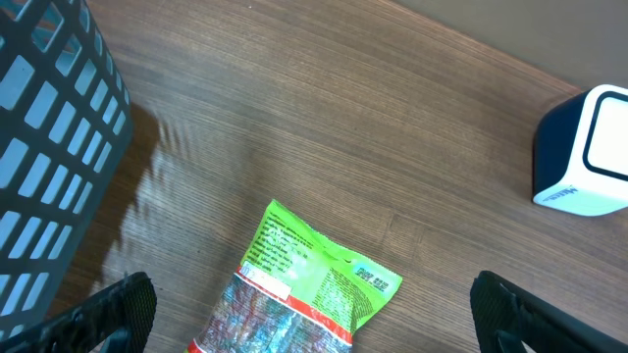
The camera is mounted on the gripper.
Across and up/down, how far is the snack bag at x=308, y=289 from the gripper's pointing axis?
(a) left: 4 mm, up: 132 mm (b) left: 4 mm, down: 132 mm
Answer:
(b)
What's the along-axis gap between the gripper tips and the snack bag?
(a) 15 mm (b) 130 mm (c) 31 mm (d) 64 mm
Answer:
(b)
